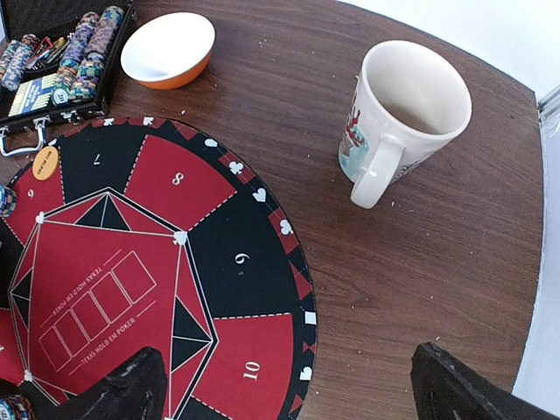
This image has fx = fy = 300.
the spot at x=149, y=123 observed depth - 324 millimeters.
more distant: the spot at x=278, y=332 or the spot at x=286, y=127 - The spot at x=286, y=127.
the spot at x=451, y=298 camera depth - 286 millimeters.
